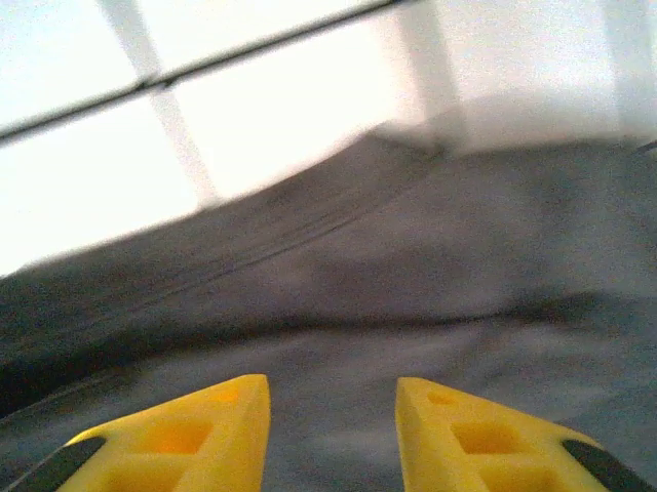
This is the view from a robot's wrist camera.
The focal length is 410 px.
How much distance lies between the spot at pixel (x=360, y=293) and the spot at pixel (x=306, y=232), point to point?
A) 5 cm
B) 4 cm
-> B) 4 cm
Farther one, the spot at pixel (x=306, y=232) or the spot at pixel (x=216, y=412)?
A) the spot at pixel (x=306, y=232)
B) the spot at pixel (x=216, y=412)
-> A) the spot at pixel (x=306, y=232)
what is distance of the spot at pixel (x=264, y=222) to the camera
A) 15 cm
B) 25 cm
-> A) 15 cm
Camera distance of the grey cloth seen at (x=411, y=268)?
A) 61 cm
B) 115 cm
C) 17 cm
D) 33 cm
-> C) 17 cm
